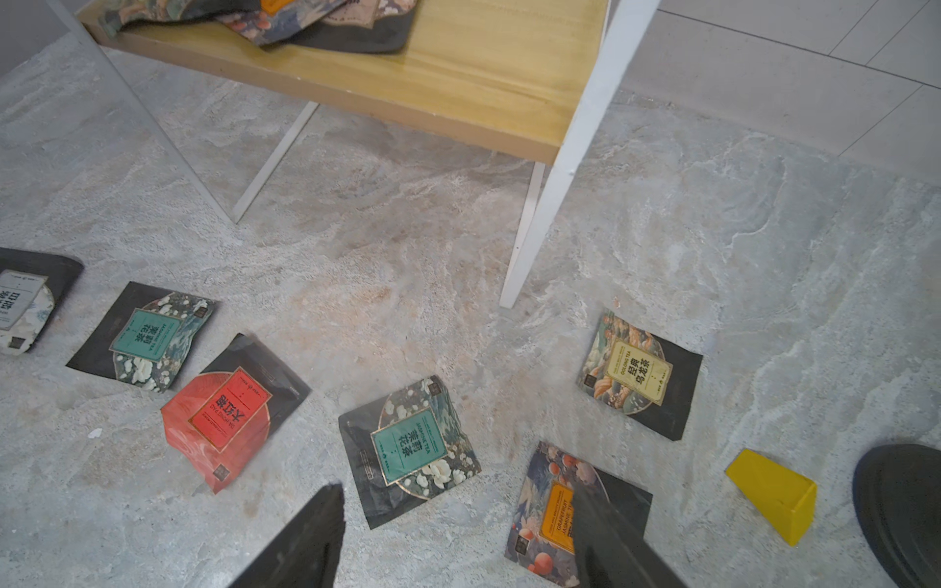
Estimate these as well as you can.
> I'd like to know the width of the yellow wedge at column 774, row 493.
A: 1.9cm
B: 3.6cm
B
